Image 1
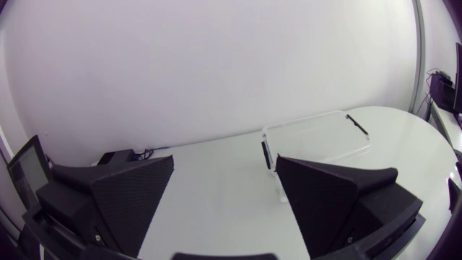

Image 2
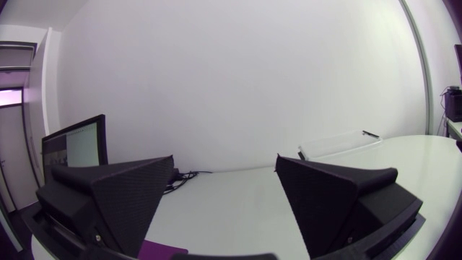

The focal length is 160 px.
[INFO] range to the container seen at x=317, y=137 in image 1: 500mm.
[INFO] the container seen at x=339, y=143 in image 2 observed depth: 508mm.
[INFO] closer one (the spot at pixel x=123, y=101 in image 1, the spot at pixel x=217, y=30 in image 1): The spot at pixel x=217, y=30 in image 1.
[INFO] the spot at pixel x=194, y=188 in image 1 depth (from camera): 540mm.
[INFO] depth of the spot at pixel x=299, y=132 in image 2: 779mm.
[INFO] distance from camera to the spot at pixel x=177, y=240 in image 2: 379mm.
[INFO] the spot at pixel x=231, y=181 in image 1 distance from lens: 539mm.
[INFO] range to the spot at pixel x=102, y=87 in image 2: 936mm.
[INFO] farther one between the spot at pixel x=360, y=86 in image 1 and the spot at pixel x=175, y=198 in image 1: The spot at pixel x=360, y=86 in image 1.
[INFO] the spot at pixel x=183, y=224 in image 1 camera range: 416mm.
